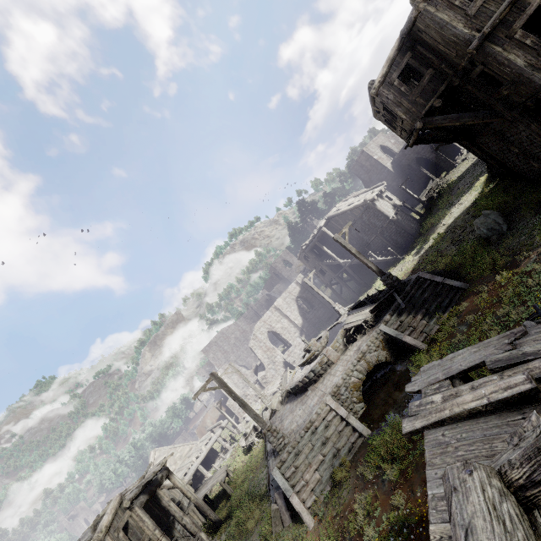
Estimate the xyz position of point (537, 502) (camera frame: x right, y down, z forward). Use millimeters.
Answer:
(1951, 1697, 1979)

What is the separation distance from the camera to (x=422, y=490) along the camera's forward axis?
6859 millimetres

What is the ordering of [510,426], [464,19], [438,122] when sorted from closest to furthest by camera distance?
[510,426], [464,19], [438,122]

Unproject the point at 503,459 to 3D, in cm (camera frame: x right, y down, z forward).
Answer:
(192, 156, 223)

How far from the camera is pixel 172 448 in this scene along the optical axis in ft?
94.7

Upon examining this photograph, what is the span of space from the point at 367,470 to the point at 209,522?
14.5 metres

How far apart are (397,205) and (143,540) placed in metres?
34.2

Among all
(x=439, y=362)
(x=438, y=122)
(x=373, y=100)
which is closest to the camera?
(x=439, y=362)

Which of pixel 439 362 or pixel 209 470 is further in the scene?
pixel 209 470

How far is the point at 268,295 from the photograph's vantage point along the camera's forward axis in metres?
67.2

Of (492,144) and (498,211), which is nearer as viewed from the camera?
(492,144)

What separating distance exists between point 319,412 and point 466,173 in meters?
29.8

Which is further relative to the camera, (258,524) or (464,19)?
(258,524)

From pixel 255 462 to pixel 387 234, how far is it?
992 inches

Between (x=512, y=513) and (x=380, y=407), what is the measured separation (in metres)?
10.6

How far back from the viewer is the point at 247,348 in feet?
188

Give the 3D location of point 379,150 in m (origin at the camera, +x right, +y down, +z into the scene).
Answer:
(16.45, -18.10, 40.66)

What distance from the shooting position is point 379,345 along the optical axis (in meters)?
13.1

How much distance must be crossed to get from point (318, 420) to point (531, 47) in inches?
619

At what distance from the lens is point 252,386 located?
22.3 m

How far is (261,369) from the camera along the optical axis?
39.0m

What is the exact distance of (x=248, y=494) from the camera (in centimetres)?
1503

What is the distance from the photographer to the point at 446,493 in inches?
89.3
